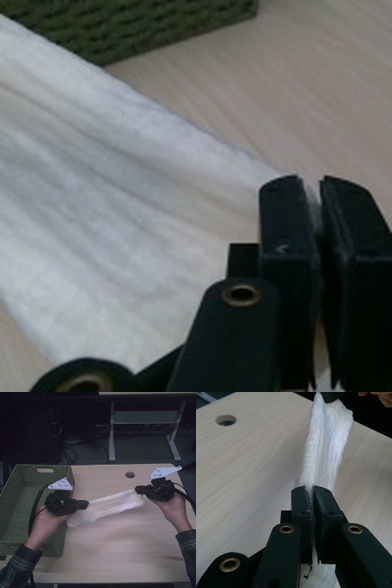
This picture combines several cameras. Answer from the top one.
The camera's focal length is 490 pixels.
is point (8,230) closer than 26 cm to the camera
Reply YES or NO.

YES

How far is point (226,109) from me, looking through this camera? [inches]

14.0

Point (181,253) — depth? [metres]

0.134

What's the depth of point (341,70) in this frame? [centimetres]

37.7

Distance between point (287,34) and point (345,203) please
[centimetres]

35.2

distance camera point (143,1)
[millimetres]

365

